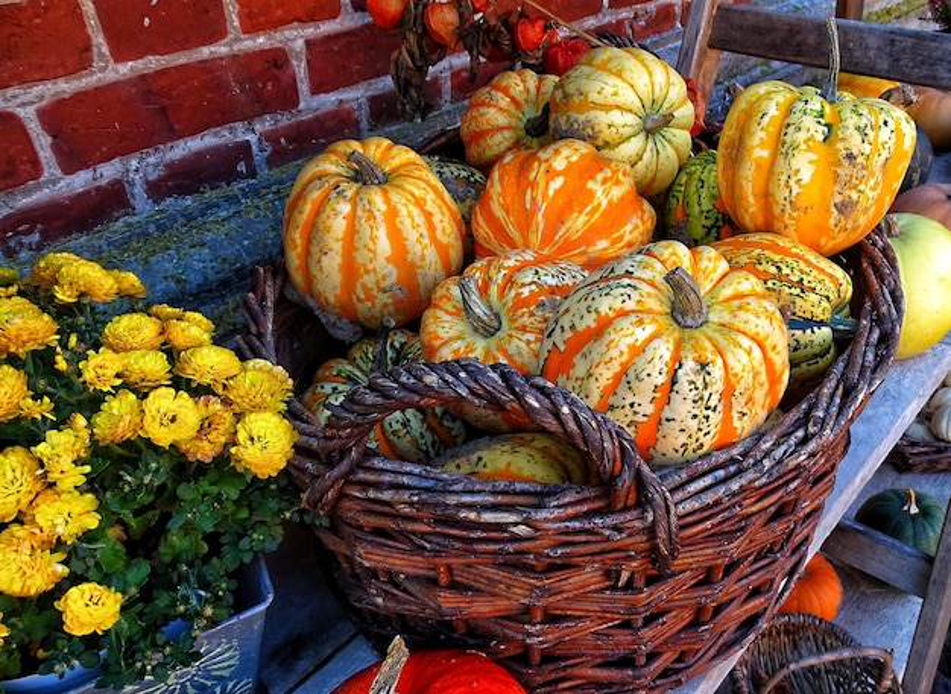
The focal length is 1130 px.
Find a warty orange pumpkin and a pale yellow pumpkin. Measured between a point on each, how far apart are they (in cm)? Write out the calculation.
Warty orange pumpkin: pixel (670, 350), depth ≈ 66.0 cm
Pale yellow pumpkin: pixel (628, 113), depth ≈ 85.6 cm
Difference in the image plane ≈ 17.8 cm
Depth difference = 85.6 - 66.0 = 19.6 cm
Straight-line distance = sqrt(difference in the image plane^2 + depth difference^2) = sqrt(17.8^2 + 19.6^2) = 26.5 cm
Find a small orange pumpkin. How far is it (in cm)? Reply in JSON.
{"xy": [562, 205], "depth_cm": 80.0}
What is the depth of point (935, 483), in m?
1.23
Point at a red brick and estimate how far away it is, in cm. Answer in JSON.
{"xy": [166, 107], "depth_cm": 82.8}
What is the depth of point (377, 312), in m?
0.80
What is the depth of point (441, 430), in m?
0.76
